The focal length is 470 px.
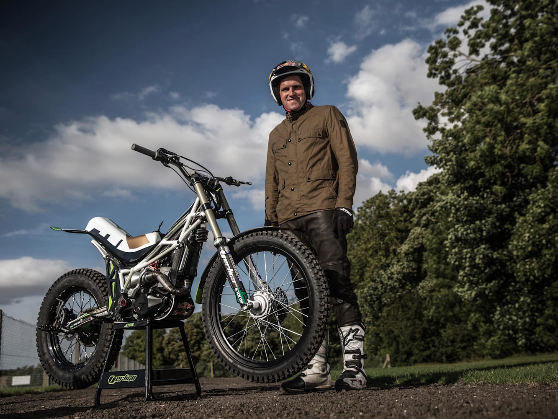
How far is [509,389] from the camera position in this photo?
3.65 m

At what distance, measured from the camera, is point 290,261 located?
369 cm

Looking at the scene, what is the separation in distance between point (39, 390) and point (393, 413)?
7265 mm

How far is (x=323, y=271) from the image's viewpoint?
3.85m

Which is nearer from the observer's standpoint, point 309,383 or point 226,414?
point 226,414

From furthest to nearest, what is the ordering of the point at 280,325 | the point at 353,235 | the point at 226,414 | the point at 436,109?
the point at 353,235
the point at 436,109
the point at 280,325
the point at 226,414

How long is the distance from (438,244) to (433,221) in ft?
8.94

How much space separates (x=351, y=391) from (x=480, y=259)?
1538cm

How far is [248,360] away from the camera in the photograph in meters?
3.70

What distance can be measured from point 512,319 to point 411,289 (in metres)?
15.2

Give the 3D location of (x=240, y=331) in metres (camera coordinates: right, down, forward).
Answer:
(-0.32, 1.01, 3.91)

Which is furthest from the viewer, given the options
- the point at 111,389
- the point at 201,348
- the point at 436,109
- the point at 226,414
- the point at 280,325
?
the point at 201,348

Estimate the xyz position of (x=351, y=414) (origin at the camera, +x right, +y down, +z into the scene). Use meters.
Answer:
(0.41, 1.14, 2.60)

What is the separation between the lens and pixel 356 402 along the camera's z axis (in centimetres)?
306

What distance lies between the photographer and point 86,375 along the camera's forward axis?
15.5ft

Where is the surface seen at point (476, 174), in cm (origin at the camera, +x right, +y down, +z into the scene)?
(778, -139, 1825)

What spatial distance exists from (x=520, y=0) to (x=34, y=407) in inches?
746

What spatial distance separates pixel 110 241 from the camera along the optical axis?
4695 mm

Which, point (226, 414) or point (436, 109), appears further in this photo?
point (436, 109)

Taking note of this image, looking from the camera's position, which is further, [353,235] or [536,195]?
[353,235]

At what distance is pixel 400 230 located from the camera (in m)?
35.7

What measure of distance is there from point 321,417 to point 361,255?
34257 mm

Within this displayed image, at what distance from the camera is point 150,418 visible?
116 inches
